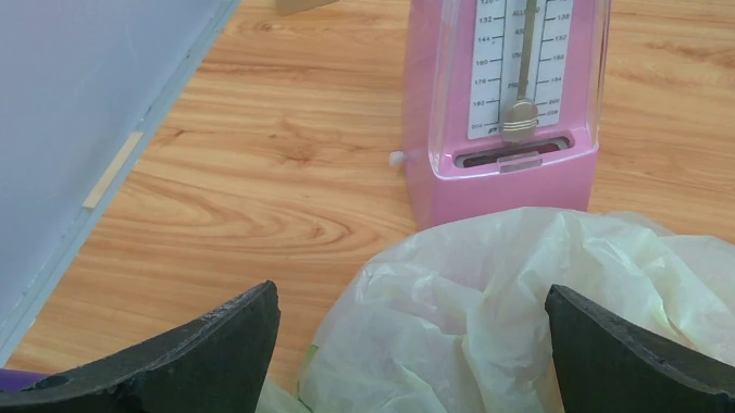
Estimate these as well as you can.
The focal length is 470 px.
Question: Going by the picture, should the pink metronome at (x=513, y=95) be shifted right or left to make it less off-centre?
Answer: left

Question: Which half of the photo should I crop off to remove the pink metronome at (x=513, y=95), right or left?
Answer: right

